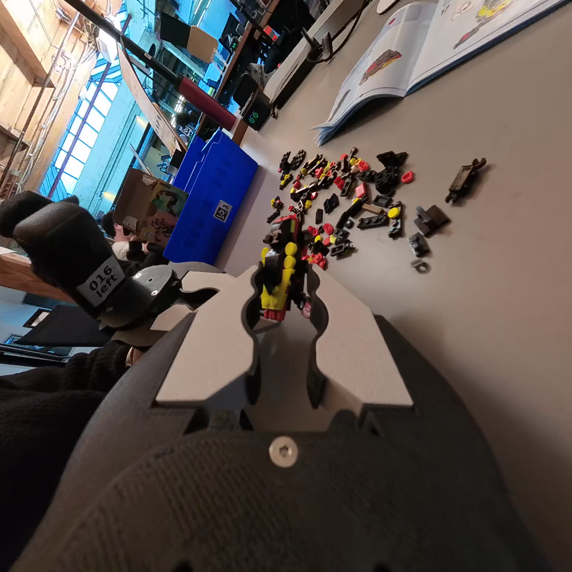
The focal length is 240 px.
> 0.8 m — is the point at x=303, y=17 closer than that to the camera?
no
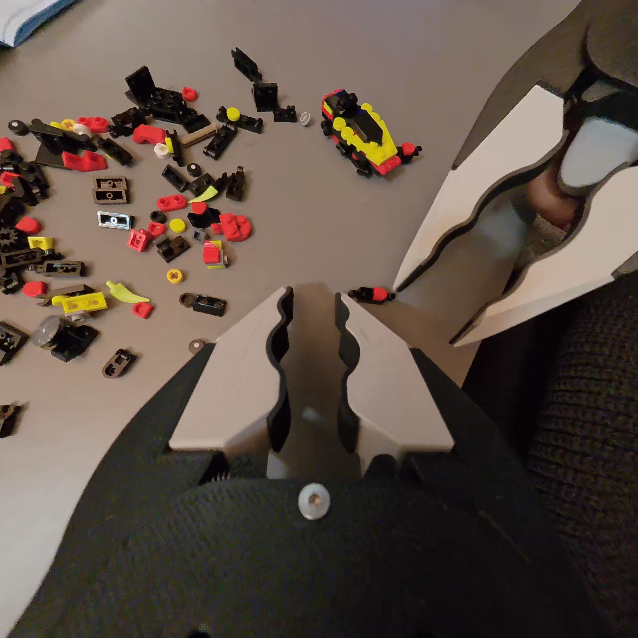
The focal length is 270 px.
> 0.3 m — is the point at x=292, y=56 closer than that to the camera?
yes
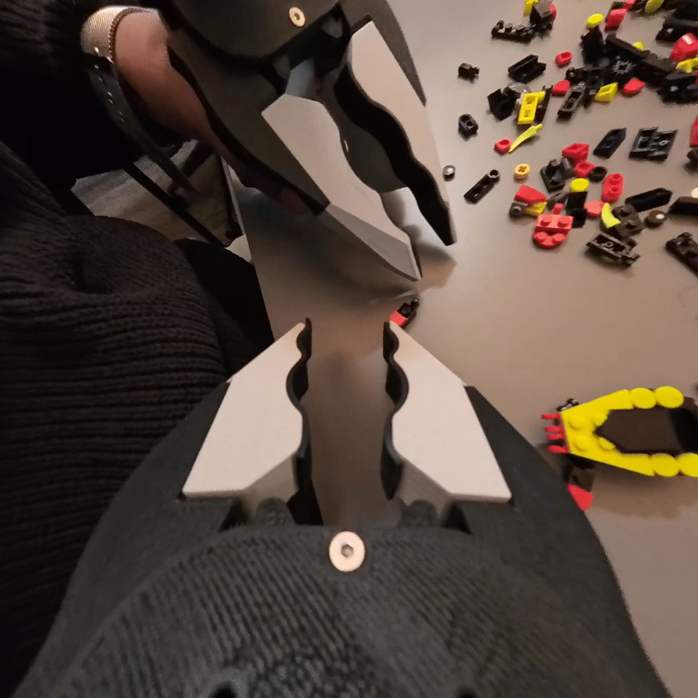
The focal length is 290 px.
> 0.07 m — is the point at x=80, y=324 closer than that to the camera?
no
